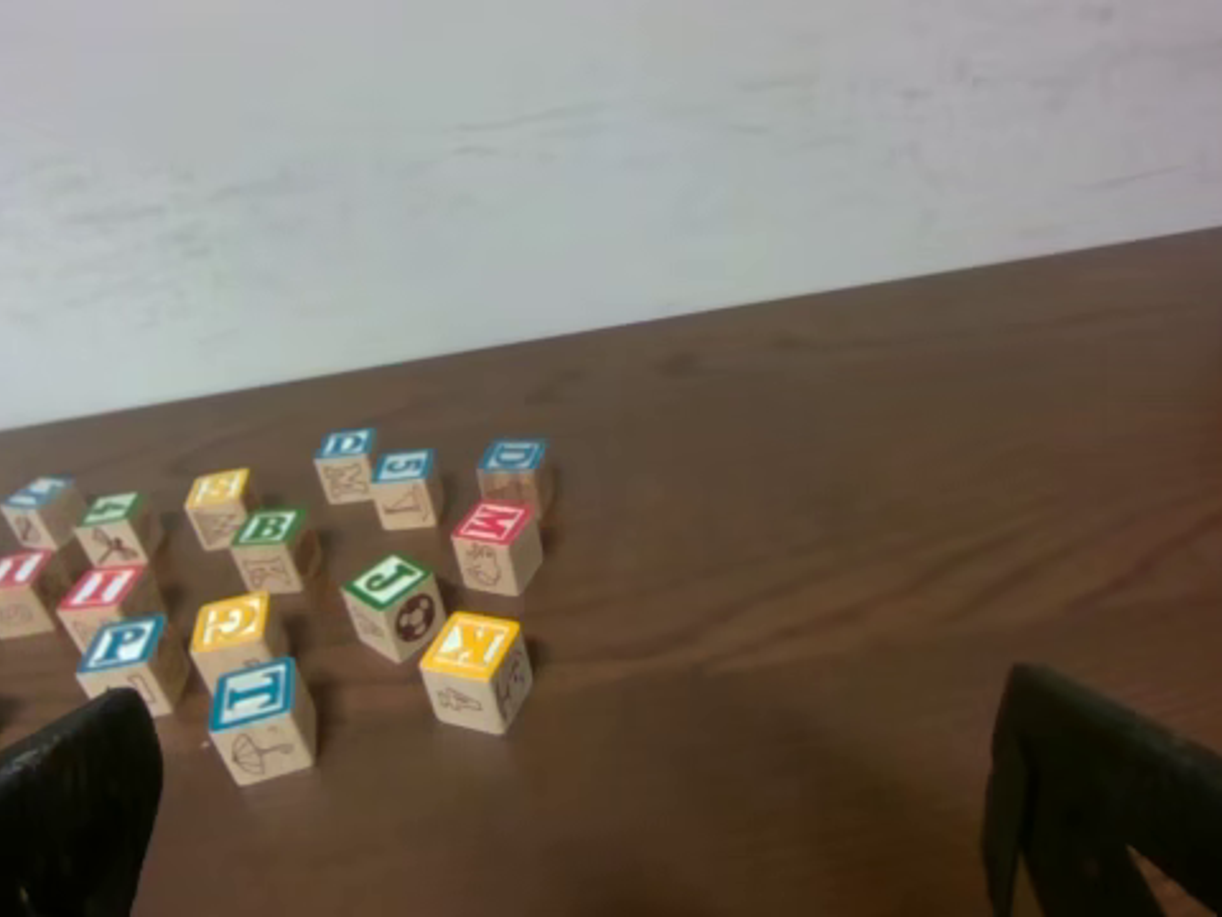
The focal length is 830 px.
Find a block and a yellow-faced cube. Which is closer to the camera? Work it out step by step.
Block: pixel (477, 663), depth ≈ 30.0 cm
Yellow-faced cube: pixel (240, 635), depth ≈ 33.3 cm
Comparison: 30.0 < 33.3
Closer: block
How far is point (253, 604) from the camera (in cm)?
34.8
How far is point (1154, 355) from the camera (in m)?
0.468
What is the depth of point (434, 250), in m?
0.585
